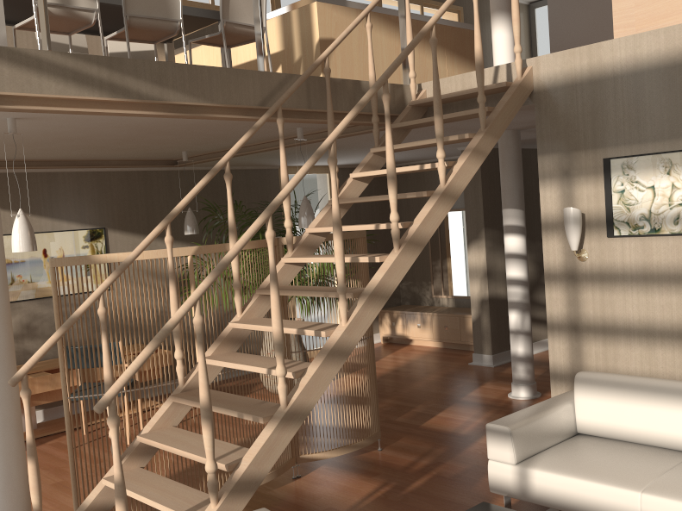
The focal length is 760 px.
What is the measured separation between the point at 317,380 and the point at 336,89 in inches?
91.8

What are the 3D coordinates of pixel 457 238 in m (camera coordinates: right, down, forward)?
(1.51, -0.22, 9.83)

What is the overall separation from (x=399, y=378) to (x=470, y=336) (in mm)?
1469

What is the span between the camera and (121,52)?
6.73m

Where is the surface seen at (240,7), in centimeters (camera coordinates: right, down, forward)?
(-73, -182, 565)

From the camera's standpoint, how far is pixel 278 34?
6898mm

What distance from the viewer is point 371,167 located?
5.28 metres

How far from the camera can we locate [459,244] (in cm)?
981

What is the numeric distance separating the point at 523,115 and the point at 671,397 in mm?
2471

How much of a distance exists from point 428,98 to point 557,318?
1.77 meters

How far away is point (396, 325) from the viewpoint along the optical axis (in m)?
10.0

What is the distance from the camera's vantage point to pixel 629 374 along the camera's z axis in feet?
15.3

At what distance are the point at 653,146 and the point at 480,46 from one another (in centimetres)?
119

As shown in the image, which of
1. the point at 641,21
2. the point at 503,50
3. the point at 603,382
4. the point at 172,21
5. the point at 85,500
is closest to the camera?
the point at 85,500

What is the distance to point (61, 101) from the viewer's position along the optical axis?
4049 mm

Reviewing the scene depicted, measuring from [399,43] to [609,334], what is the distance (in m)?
3.65

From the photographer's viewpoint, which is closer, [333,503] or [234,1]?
[333,503]

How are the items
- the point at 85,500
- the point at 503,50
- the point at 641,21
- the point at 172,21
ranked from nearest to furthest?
the point at 85,500, the point at 641,21, the point at 172,21, the point at 503,50

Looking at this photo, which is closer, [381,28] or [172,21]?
[172,21]

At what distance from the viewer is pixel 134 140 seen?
6.20 m

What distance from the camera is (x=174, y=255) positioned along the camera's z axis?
4.46 metres

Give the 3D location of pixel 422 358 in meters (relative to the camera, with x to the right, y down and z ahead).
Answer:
(0.96, 1.22, 8.98)

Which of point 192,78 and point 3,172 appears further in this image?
point 3,172
